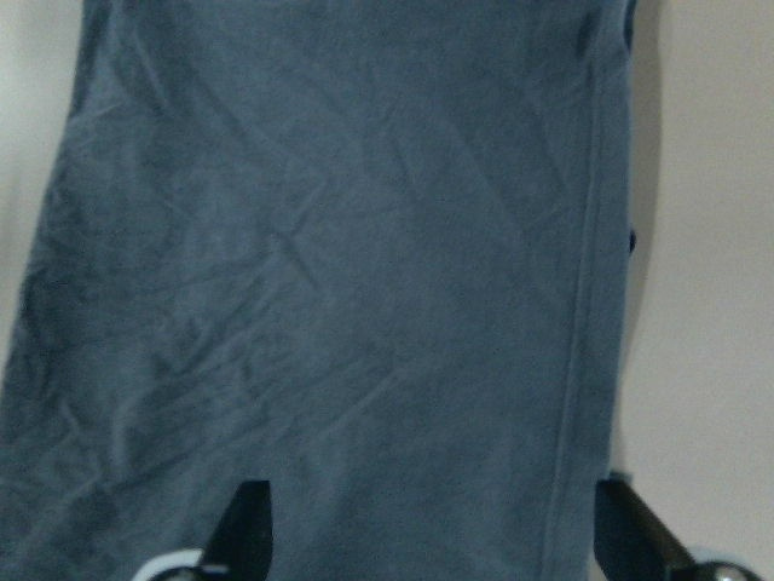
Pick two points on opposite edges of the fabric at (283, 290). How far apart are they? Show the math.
Actual span ~ 33.5 cm
Edges: (22, 290), (623, 290)
Apparent span = 623 - 22 = 601 px
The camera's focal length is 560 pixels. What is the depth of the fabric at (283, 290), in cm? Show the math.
Distance from the camera = focal length * actual span / apparent span = 560 * 33.5 / 601 = 31.2 cm
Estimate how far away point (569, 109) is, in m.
0.300
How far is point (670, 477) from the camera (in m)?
0.240
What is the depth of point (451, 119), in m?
0.310
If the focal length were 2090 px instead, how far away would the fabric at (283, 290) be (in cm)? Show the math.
Distance from the camera = focal length * actual span / apparent span = 2090 * 33.5 / 601 = 116.5 cm
